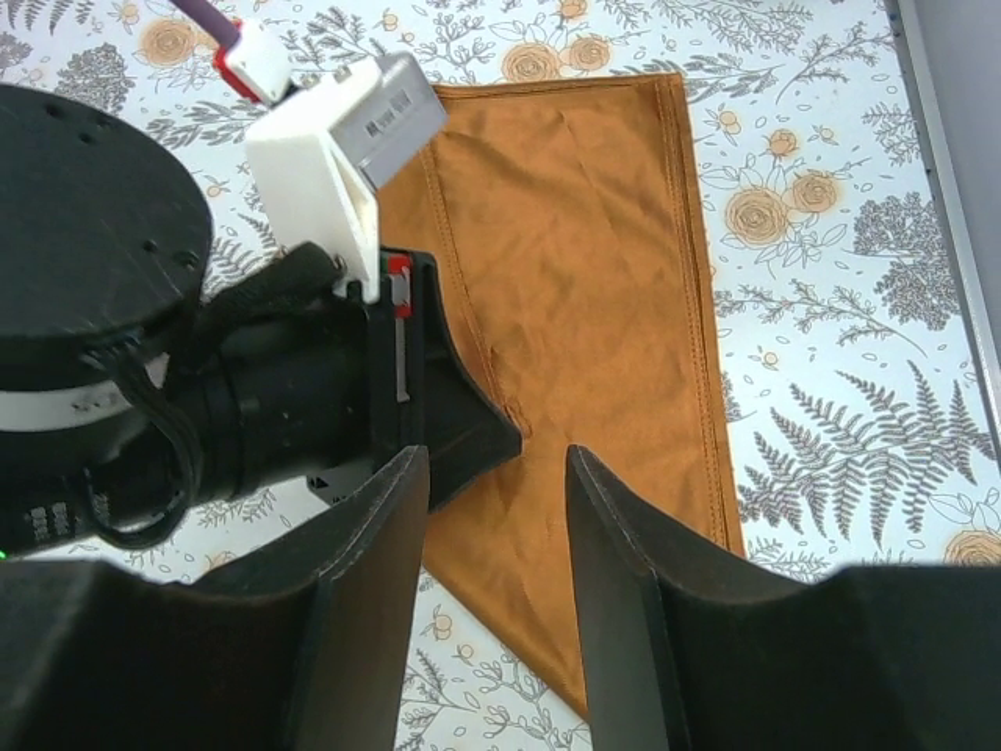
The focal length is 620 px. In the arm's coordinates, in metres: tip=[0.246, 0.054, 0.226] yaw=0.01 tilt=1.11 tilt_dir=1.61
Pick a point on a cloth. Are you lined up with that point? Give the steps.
Cloth: at (551, 202)
Spot straight below the gripper: (523, 501)
Offset right in the picture ≈ 0.020 m
Offset up in the picture ≈ 0.188 m
Picture right, in the arm's axes = (cos(yaw), sin(yaw)) = (cos(0.01), sin(0.01)) = (1.000, 0.010)
Picture up, in the arm's axes = (-sin(yaw), cos(yaw)) = (-0.010, 1.000)
Move = offset right × picture right + offset up × picture up = 0.020 × (1.000, 0.010) + 0.188 × (-0.010, 1.000) = (0.018, 0.188) m
New position = tip + move = (0.246, 0.054) + (0.018, 0.188) = (0.264, 0.242) m
Length of the move = √(0.018² + 0.188²) = 0.189 m
Lined up (within 0.02 m)? 0.189 ≥ 0.02, so no
